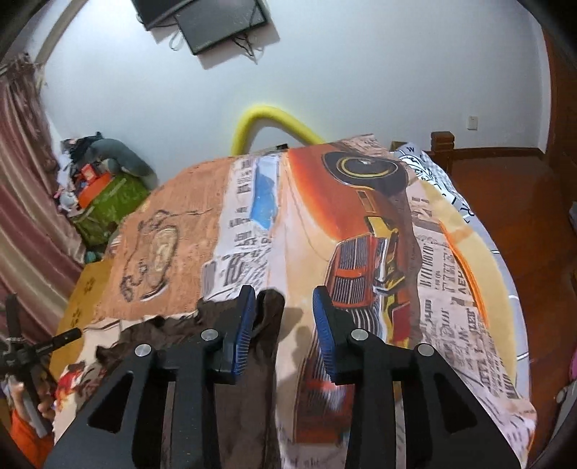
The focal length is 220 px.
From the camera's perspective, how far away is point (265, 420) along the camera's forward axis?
0.428 ft

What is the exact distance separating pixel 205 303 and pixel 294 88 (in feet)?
3.537

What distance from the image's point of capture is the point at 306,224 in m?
0.339

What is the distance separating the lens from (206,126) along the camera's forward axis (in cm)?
110.2

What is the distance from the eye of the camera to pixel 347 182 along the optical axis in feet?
1.148

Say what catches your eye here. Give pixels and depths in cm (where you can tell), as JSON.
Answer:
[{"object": "printed red car", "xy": [364, 267], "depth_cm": 25.9}, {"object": "yellow tube", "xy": [274, 113], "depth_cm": 100.8}, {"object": "screen", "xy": [216, 21]}]

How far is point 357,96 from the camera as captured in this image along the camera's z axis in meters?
0.904

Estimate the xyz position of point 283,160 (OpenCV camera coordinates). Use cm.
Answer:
(0.5, -16.2, 43.2)

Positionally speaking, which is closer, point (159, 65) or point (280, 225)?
point (280, 225)

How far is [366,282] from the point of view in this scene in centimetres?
24.1

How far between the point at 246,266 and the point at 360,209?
0.599 ft

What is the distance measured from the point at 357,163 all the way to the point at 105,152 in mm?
1481

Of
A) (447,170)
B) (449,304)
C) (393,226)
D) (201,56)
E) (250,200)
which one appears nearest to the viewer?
(449,304)

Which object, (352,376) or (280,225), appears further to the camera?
(280,225)

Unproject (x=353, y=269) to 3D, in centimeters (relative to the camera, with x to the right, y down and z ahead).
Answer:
(8.8, 3.6, 26.1)

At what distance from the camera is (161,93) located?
3.070 feet

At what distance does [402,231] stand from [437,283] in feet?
0.296

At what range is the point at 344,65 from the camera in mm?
794
